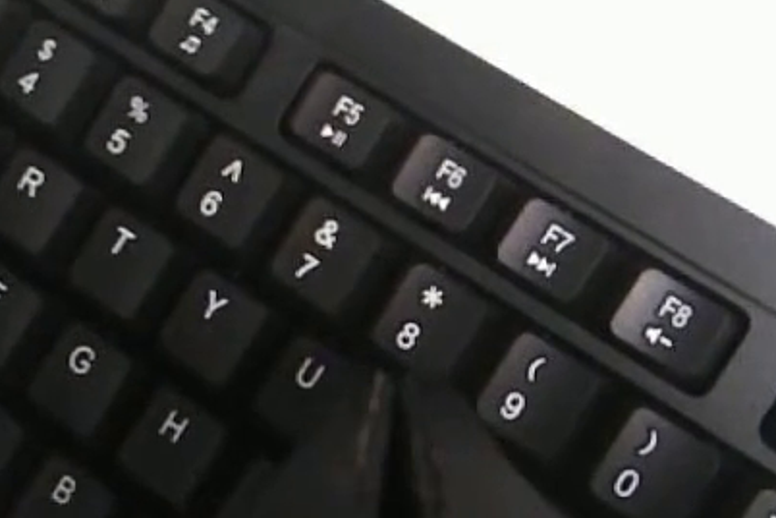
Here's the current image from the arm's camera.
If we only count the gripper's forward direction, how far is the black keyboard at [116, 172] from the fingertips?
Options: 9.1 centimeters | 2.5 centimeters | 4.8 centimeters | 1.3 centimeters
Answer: 4.8 centimeters
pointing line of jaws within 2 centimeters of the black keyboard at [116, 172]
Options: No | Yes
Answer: No
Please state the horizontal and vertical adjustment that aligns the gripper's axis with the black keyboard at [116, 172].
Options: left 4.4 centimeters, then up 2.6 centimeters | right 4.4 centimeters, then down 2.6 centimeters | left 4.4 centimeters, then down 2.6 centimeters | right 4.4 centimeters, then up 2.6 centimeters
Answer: left 4.4 centimeters, then up 2.6 centimeters
